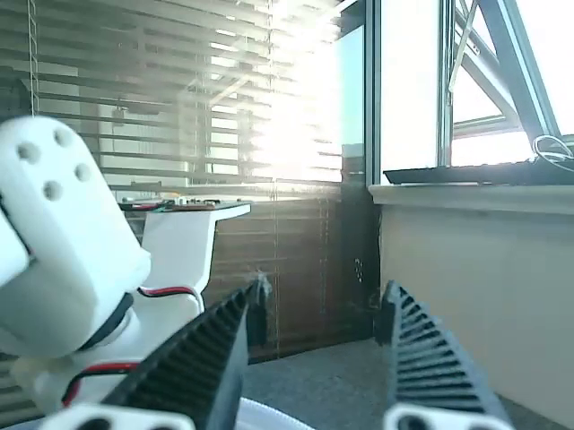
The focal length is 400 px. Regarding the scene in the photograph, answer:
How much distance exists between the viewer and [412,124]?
0.74 m

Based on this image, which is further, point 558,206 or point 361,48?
point 361,48

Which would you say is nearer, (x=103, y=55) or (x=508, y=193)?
(x=508, y=193)

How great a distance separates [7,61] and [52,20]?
0.240 ft

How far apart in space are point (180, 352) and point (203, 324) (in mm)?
11

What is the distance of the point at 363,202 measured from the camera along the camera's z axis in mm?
690

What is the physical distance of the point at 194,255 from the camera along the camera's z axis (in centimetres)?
15.8

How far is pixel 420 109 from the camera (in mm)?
748

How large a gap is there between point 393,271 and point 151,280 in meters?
0.54

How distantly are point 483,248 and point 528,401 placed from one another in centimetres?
18.3

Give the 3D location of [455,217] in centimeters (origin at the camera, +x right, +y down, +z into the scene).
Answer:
(20.6, 0.2, 52.9)

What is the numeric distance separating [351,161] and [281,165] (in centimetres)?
13.1

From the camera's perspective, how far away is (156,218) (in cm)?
17.1

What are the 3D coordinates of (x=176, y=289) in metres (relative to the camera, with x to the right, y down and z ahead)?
(-0.045, 0.027, 0.149)

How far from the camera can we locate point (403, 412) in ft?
0.25

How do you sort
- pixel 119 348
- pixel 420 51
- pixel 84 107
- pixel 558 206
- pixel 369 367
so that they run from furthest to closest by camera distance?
1. pixel 420 51
2. pixel 369 367
3. pixel 84 107
4. pixel 558 206
5. pixel 119 348

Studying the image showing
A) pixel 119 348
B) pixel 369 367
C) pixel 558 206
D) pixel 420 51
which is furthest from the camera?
pixel 420 51

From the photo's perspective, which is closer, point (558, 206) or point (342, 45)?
point (558, 206)

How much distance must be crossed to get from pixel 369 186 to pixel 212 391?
60.8 cm

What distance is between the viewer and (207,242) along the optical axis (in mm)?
160

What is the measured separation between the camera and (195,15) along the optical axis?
1.882ft

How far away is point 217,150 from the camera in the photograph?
1.939 ft

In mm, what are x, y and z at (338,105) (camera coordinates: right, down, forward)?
(70, -188, 687)
